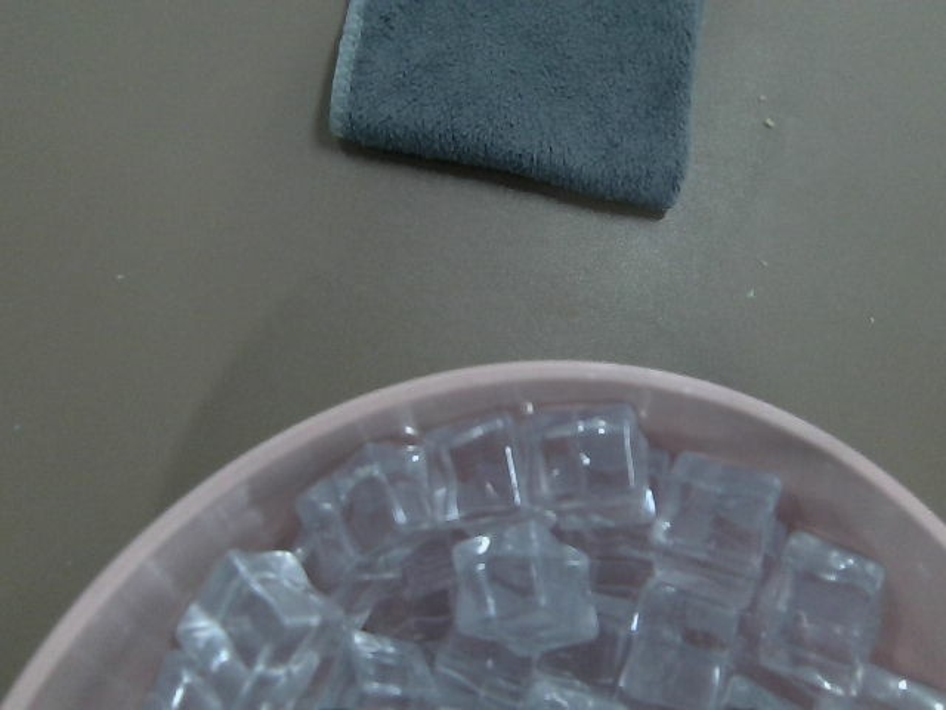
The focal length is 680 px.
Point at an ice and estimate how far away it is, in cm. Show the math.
Position in the image: (523, 595)
Endpoints: (457, 599), (587, 579)
Apparent span = sqrt((587 - 457)^2 + (599 - 579)^2) = 132 px
True span ≈ 3.0 cm
Distance = focal length * true span / apparent span = 680 * 3.0 / 132 = 15.5 cm
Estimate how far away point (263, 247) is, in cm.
22.4
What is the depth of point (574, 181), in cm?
23.4
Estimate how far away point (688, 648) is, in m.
0.15
